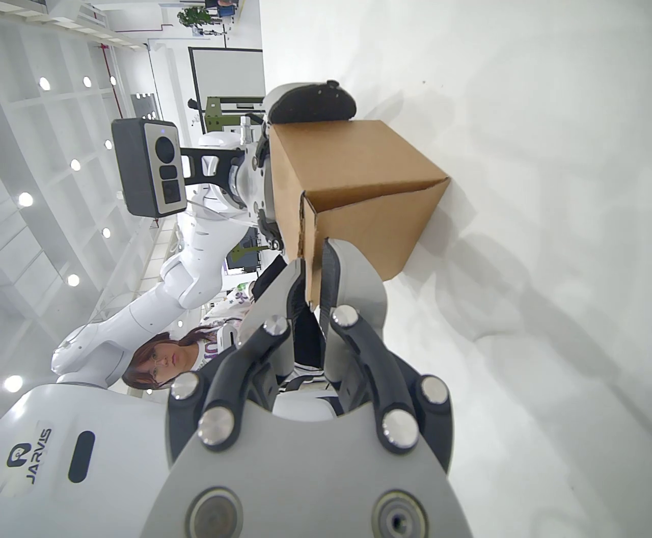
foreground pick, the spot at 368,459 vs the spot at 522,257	The spot at 368,459
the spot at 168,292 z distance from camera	49.6 cm
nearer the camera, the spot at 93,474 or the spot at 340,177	The spot at 340,177
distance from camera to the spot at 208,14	378.5 cm
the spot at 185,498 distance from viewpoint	4.3 cm
